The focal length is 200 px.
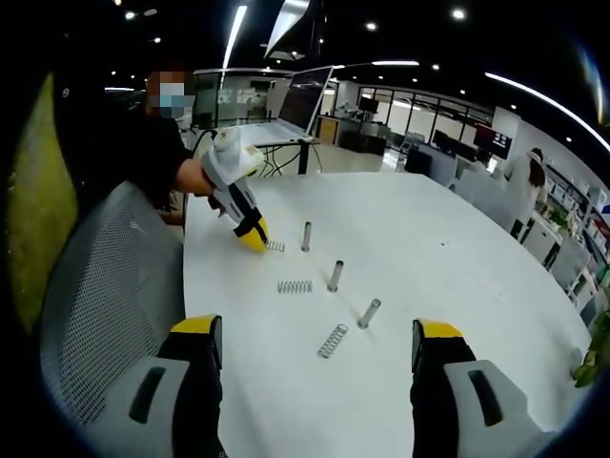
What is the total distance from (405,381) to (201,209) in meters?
0.54

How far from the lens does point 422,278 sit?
0.35m

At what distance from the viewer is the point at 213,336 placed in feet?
0.28

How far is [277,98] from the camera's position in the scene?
15.020ft

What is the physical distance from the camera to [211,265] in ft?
1.03

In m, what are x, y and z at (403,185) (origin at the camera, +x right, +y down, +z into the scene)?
(0.393, -0.207, 0.803)

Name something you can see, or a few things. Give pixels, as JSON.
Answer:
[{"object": "mesh chair", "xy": [105, 296]}]

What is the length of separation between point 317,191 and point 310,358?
487 mm

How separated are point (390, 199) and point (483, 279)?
1.296 ft

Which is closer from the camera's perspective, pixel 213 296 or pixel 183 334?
pixel 183 334

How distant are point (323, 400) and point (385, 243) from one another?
0.34 m

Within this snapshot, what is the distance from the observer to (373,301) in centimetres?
23.2

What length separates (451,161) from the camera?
3.36 meters

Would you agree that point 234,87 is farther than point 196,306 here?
Yes

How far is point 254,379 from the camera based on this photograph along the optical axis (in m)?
0.18

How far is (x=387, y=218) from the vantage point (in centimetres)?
53.0

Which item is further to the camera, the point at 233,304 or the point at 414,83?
the point at 414,83

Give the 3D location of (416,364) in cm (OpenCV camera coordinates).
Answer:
(5.3, 6.8, 7.9)
